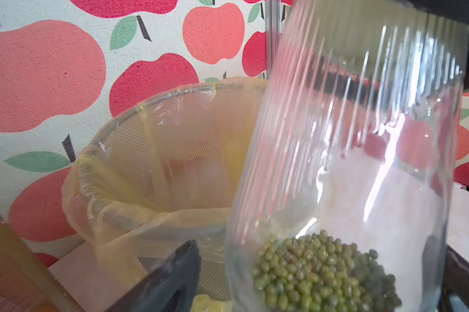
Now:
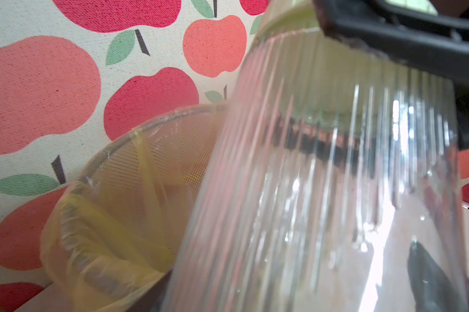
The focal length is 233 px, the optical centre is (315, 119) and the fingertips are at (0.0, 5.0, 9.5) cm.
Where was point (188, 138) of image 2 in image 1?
[189, 115]
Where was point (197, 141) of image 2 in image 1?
[198, 118]
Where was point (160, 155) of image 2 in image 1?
[164, 130]
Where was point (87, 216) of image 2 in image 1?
[101, 173]
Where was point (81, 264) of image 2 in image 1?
[99, 206]
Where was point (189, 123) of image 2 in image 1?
[191, 100]
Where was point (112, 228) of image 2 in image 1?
[122, 190]
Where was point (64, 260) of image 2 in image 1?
[84, 204]
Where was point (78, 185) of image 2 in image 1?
[91, 148]
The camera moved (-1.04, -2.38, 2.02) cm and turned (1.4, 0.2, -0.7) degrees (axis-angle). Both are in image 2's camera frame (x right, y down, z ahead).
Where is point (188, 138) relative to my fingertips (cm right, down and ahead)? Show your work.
Match in image 1: (189, 115)
Lens distortion: small
Corrected for the turn = (189, 115) rotated by (-1.4, -0.2, 0.7) degrees = (188, 119)
Parallax in y = 119 - 138 = -19 px
Pixels from centre = 119 - 119 = 0 px
Depth = (focal length × move down - pixels from centre × move ahead) / parallax = (233 × (-2.38) - 0 × 2.02) / (-19) = (-554.54 - 0) / (-19) = -554.54 / (-19) = 29.2 cm
Right of the camera = (x - centre x) × depth / focal length = (188 - 315) × 29.2 / 233 = -15.9 cm
Down from the camera = (y - centre y) × depth / focal length = (138 - 119) × 29.2 / 233 = 2.4 cm
From the fingertips = (right, down, depth) - fingertips = (-15.9, 2.4, 29.2) - (0.0, 5.0, 9.5) = (-15.9, -2.6, 19.7) cm
Between the fingers? no
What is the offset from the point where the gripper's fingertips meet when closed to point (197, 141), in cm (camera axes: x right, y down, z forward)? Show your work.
Match in image 1: (198, 118)
Lens distortion: small, but non-square pixels can throw off triangulation
Estimated depth ≈ 30.9 cm
Right of the camera ≈ -15.6 cm
Down from the camera ≈ 2.7 cm
From the fingertips = (right, down, depth) - fingertips = (-15.6, 2.7, 30.9) - (0.0, 5.0, 9.5) = (-15.6, -2.3, 21.4) cm
Between the fingers? no
